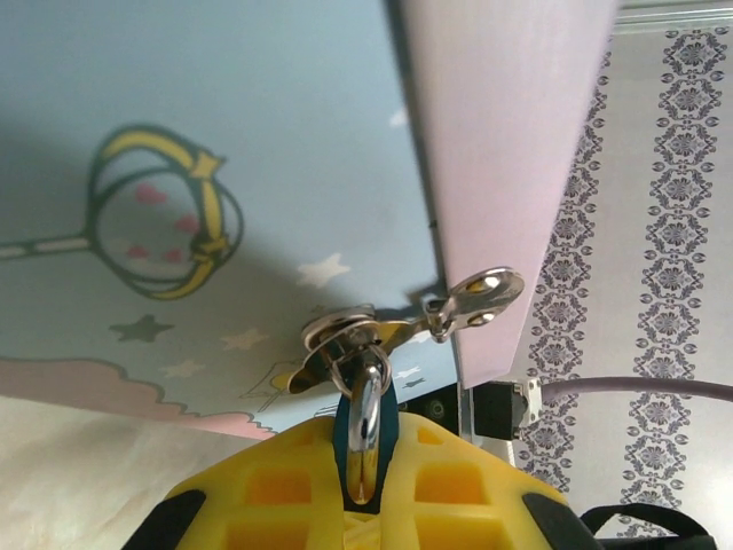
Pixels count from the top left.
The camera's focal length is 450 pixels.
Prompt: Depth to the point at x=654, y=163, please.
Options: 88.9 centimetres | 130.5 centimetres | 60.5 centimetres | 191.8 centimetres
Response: 60.5 centimetres

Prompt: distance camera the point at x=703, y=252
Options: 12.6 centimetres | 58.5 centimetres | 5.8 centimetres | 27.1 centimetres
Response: 58.5 centimetres

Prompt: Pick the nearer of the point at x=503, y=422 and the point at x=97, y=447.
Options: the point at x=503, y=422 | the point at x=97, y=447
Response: the point at x=97, y=447

